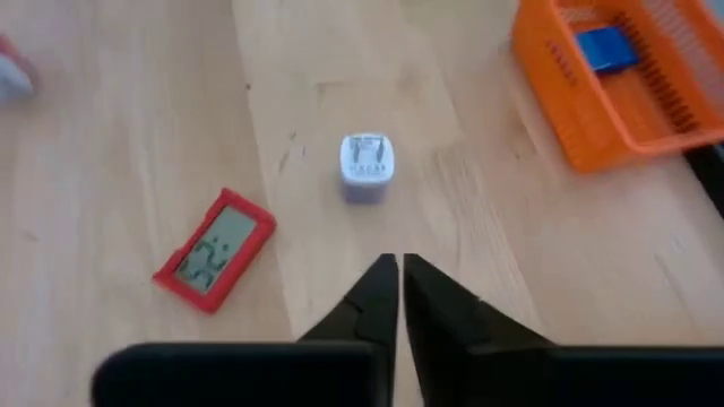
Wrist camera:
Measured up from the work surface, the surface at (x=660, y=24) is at 3.3cm.
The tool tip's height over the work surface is 10.5cm.
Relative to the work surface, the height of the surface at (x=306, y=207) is 0.0cm.
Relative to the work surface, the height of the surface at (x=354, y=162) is 3.2cm.
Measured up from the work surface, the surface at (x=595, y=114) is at 4.3cm.
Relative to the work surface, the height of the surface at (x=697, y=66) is 3.7cm.
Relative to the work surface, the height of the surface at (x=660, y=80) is 1.5cm.
